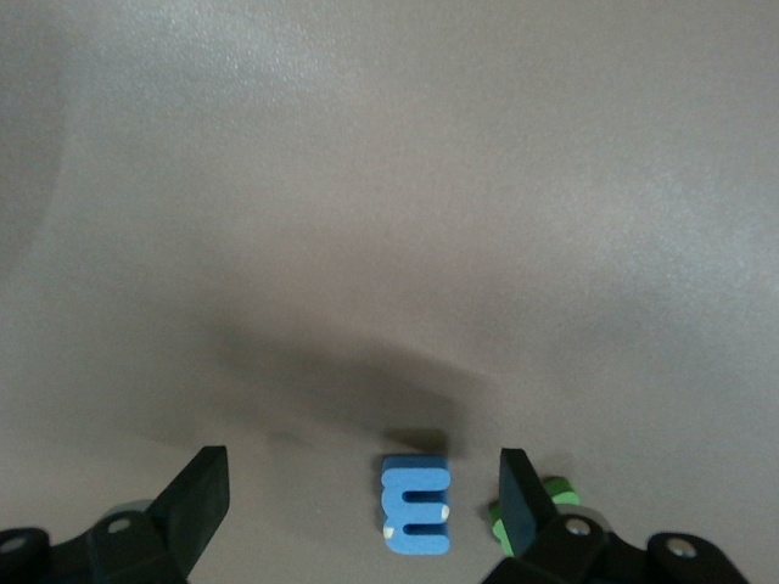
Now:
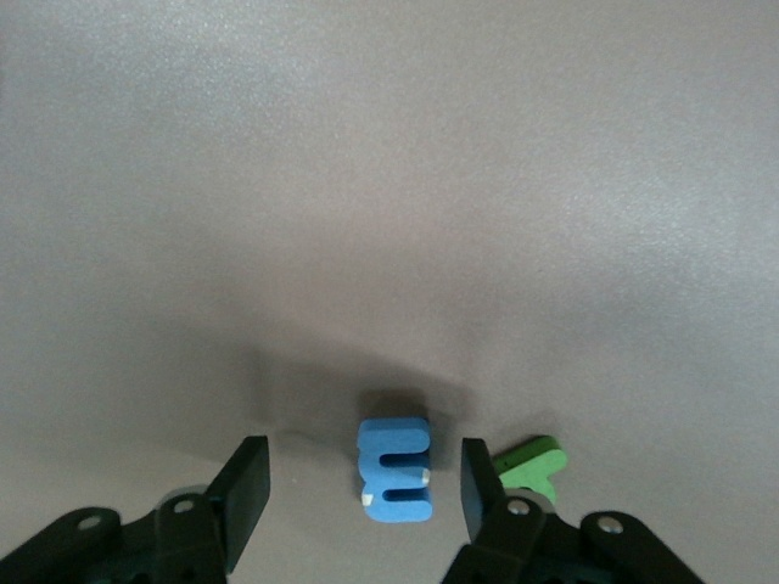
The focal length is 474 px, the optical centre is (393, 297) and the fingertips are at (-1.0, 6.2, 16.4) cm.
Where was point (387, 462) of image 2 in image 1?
[409, 498]
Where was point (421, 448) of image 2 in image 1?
[442, 486]
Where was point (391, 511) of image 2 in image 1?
[410, 544]
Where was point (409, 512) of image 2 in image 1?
[428, 546]
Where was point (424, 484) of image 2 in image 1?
[443, 520]
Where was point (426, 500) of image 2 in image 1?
[444, 535]
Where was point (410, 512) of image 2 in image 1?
[429, 546]
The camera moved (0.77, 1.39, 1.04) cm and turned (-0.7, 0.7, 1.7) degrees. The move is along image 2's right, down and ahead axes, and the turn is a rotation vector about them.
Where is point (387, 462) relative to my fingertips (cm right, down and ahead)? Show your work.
In image 1: (409, 498)
Lens distortion: small
With the camera's turn undone = (409, 498) rotated by (0.7, -0.7, -1.7) degrees = (409, 491)
Disparity in y = 491 − 462 = 29 px
Pixels from centre = 491 − 297 = 194 px
Depth = (focal length × move down − pixels from centre × move ahead) ÷ disparity = (474 × 1.39 − 194 × 1.04) ÷ 29 = (658.86 − 201.76) ÷ 29 = 457.1 ÷ 29 = 15.8 cm
Right of the camera = (x − centre x) × depth ÷ focal length = (387 − 393) × 15.8 ÷ 474 = -0.2 cm
Down from the camera = (y − centre y) × depth ÷ focal length = (462 − 297) × 15.8 ÷ 474 = 5.5 cm
Offset = (right, down, depth) − fingertips = (-0.2, 5.5, 15.8) − (-1.0, 6.2, 16.4) = (0.8, -0.7, -0.6) cm
Between the fingers? yes
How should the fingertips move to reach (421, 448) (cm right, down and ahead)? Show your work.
In image 1: (442, 486)
Lens distortion: small
With the camera's turn undone = (442, 486) rotated by (0.7, -0.7, -1.7) degrees = (441, 478)
Disparity in y = 478 − 448 = 30 px
Pixels from centre = 478 − 297 = 181 px
Depth = (focal length × move down − pixels from centre × move ahead) ÷ disparity = (474 × 1.39 − 181 × 1.04) ÷ 30 = (658.86 − 188.24) ÷ 30 = 470.62 ÷ 30 = 15.7 cm
Right of the camera = (x − centre x) × depth ÷ focal length = (421 − 393) × 15.7 ÷ 474 = 0.9 cm
Down from the camera = (y − centre y) × depth ÷ focal length = (448 − 297) × 15.7 ÷ 474 = 5.0 cm
Offset = (right, down, depth) − fingertips = (0.9, 5.0, 15.7) − (-1.0, 6.2, 16.4) = (1.9, -1.2, -0.7) cm
Between the fingers? maybe
